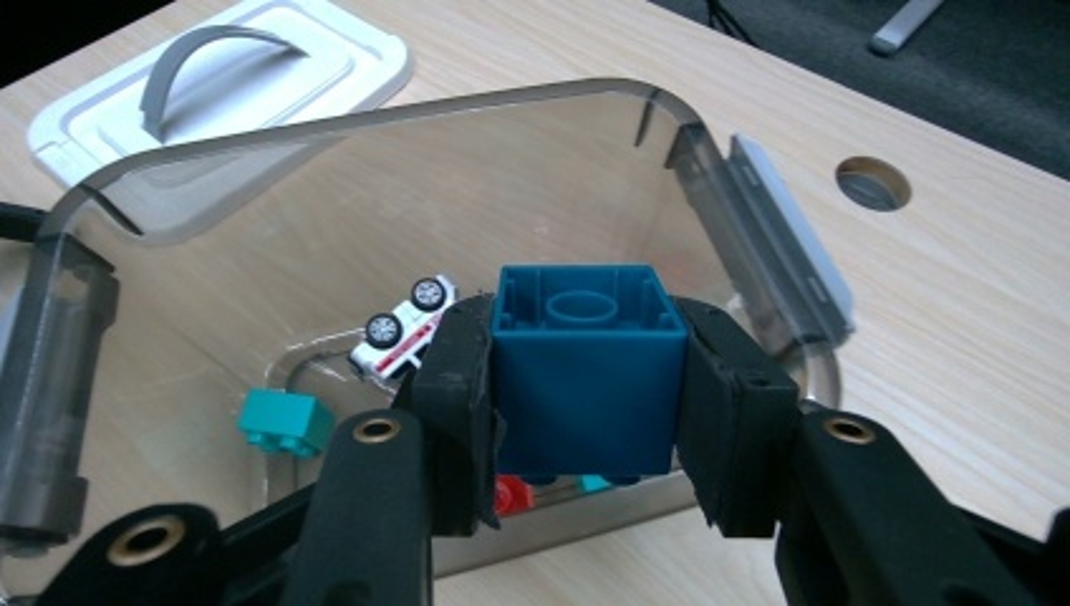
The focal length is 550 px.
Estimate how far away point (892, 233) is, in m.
0.349
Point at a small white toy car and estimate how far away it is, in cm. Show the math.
Pixel: (399, 332)
Endpoints: (374, 375), (430, 279)
Size in the image = sqrt((430 - 374)^2 + (375 - 279)^2) = 111 px
Physical size ≈ 5.3 cm
Depth = focal length * physical size / size in the image = 550 * 5.3 / 111 = 26.3 cm
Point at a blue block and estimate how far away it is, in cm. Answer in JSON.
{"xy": [589, 332], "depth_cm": 8.8}
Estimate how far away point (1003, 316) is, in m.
0.319
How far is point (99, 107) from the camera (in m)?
0.393
